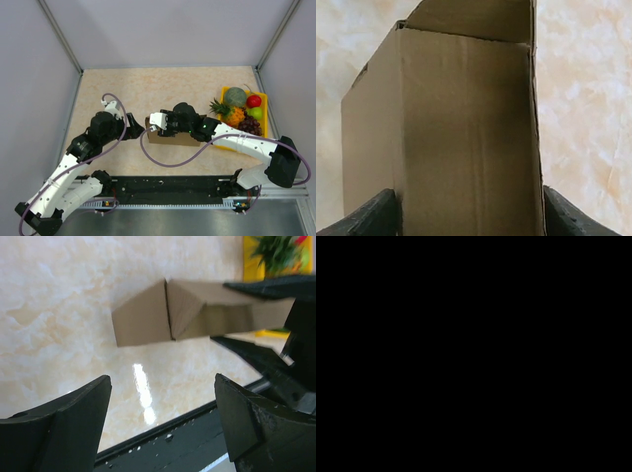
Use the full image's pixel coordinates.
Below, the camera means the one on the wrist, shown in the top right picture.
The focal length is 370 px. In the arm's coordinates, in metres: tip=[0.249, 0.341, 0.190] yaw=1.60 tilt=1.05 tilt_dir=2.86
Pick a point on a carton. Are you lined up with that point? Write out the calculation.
Carton: at (465, 182)
Going straight down, the gripper lands at: (469, 197)
Gap right in the image ~ -0.007 m
Gap up in the image ~ 0.006 m
Image right, in the arm's axes = (cos(yaw), sin(yaw)) = (cos(1.60), sin(1.60)) = (-0.029, 1.000)
Image up, in the arm's axes = (-sin(yaw), cos(yaw)) = (-1.000, -0.029)
Move = gap right * image right + gap up * image up = -0.007 * (-0.029, 1.000) + 0.006 * (-1.000, -0.029) = (-0.006, -0.007) m
New position = tip + move = (0.249, 0.341) + (-0.006, -0.007) = (0.243, 0.334) m
Distance to move = sqrt((-0.006)**2 + (-0.007)**2) = 0.009 m
Lined up (within 0.02 m)? 0.009 < 0.02, so yes
